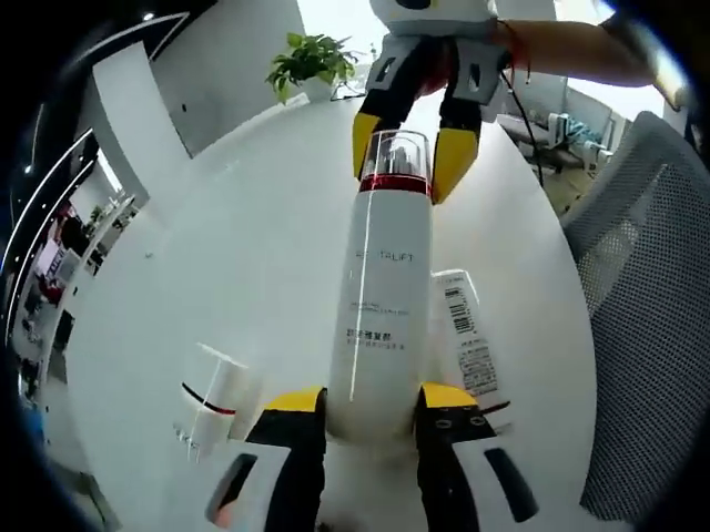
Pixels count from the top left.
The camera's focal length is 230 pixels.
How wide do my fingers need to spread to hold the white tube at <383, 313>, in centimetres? roughly 3.8cm
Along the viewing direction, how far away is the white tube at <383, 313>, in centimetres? roughly 9.4cm
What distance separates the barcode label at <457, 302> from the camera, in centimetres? roughly 14.5cm
